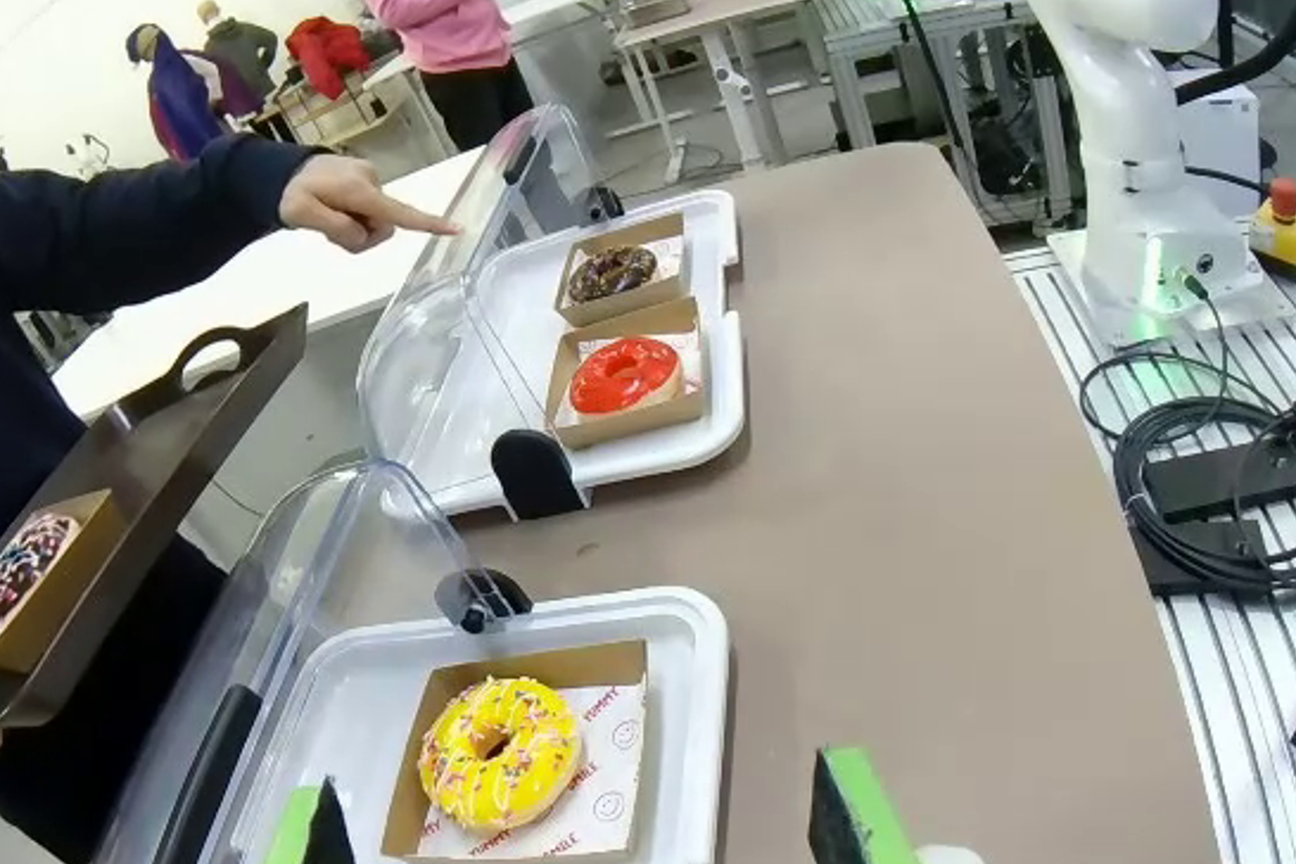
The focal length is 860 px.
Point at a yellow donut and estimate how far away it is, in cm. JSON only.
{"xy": [502, 753], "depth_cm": 45.5}
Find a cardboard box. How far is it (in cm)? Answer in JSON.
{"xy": [592, 820], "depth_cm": 43.5}
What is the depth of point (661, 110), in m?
3.207
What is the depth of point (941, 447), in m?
0.538
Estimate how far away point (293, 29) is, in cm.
325.7
